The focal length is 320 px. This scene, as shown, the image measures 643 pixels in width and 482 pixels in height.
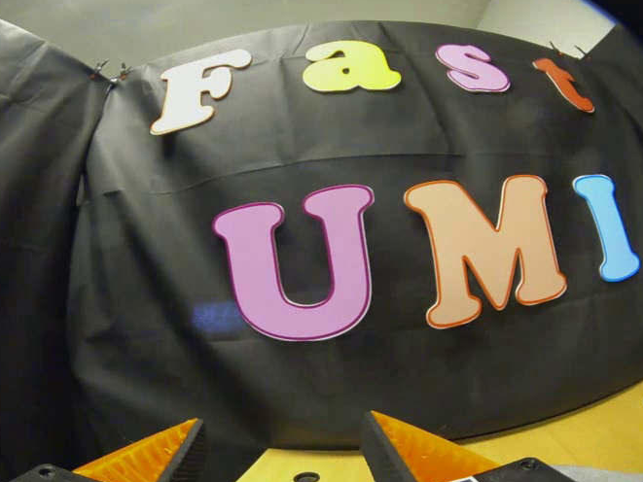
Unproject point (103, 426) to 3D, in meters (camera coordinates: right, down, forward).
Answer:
(-0.516, 0.497, 0.482)

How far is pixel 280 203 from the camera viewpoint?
61.7 centimetres

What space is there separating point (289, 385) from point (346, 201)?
0.422 metres

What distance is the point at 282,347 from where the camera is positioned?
56.0cm

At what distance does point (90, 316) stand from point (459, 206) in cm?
83.9

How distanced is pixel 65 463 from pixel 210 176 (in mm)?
847

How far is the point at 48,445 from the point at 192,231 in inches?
25.69

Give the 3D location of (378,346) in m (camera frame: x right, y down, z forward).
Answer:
(0.111, 0.218, 0.540)

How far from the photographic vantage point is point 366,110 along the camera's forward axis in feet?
2.100

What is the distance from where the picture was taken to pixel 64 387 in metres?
0.451

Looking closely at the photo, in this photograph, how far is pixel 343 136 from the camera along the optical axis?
632 mm

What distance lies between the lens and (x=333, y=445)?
1.705ft

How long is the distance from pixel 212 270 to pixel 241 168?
0.850 ft

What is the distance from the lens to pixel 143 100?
29.57 inches

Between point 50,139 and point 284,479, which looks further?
point 50,139

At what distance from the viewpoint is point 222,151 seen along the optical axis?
2.188 feet

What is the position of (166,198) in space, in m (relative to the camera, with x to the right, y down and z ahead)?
(-0.352, -0.121, 0.651)

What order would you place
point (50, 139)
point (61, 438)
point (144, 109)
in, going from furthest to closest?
point (144, 109) → point (50, 139) → point (61, 438)

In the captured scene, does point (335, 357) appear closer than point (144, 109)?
Yes

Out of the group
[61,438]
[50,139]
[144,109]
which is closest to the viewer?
[61,438]

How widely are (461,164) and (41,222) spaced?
91.0 cm

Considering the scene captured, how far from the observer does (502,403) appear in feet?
1.520

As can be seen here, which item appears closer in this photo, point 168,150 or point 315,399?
point 315,399
